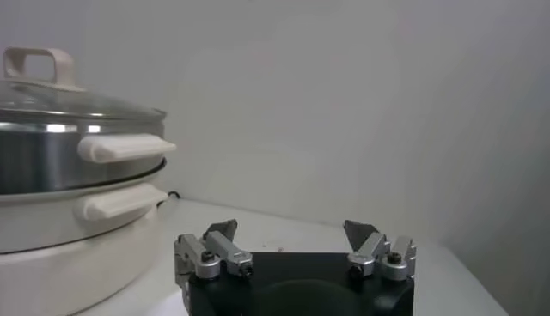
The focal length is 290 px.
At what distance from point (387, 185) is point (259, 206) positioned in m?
0.285

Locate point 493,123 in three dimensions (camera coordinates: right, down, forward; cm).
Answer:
(41.0, -7.3, 53.7)

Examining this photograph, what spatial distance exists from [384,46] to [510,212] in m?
0.411

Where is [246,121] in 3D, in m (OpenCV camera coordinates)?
(-0.071, -0.089, 0.634)

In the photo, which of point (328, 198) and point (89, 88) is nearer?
point (328, 198)

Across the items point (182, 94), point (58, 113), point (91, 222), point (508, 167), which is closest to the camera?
point (58, 113)

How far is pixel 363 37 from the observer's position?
1.832 feet

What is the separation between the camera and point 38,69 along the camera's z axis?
721 millimetres

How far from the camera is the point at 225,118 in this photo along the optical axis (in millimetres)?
643

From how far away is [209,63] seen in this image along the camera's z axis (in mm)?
631

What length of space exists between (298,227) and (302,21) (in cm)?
42.5

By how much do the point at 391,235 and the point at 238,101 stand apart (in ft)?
1.450

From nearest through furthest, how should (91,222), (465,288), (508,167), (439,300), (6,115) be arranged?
(6,115), (91,222), (439,300), (465,288), (508,167)

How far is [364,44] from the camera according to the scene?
0.560 metres

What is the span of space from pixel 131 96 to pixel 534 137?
0.855 m

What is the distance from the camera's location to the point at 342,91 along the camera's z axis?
1.911 ft

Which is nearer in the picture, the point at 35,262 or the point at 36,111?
the point at 36,111

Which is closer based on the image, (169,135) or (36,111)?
(36,111)

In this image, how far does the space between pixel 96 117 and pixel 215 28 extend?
423mm

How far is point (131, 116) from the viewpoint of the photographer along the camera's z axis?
1.020 feet

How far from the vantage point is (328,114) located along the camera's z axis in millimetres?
596

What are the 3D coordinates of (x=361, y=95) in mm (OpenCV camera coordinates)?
(169, -133, 577)

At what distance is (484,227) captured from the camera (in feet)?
1.881
